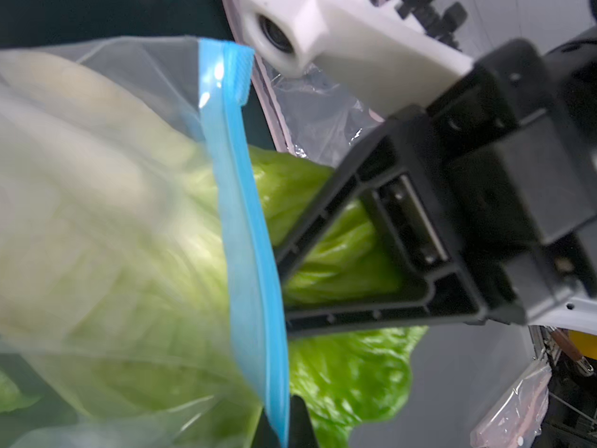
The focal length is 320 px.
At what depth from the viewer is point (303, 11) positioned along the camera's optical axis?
0.354ft

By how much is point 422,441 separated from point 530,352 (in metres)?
0.397

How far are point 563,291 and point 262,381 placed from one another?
9.6 centimetres

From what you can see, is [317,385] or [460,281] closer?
[460,281]

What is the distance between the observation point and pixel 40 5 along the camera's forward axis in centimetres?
22.6

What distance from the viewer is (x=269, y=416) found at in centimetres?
8.0

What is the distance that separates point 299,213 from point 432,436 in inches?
21.41

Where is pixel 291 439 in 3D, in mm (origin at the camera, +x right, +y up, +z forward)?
(-2, -48, 74)

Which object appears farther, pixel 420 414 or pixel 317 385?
pixel 420 414

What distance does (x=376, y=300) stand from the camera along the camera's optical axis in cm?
11.8

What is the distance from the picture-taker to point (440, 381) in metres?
0.524

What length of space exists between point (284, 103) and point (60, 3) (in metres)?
0.197

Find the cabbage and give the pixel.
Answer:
(354, 380)

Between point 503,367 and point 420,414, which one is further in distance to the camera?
point 503,367

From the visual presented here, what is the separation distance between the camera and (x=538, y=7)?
46.8cm

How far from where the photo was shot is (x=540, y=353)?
2.405ft

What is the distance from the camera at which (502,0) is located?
48.9 centimetres

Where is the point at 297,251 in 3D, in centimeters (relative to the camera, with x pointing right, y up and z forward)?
(-0.1, -1.0, 11.9)
